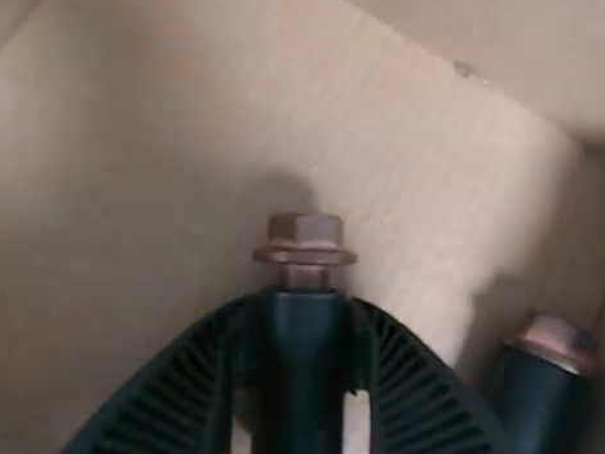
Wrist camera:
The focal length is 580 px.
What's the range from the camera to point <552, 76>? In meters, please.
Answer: 0.122 m
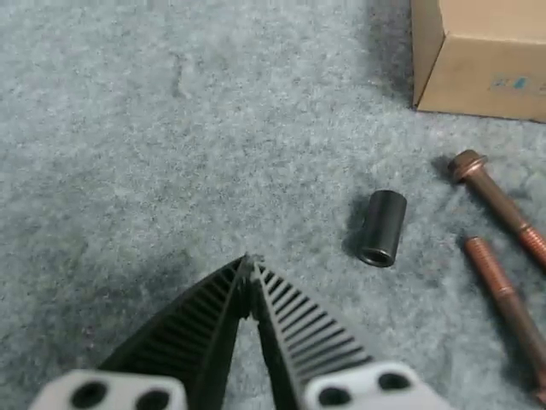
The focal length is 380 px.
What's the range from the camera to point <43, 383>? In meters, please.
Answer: 0.162 m
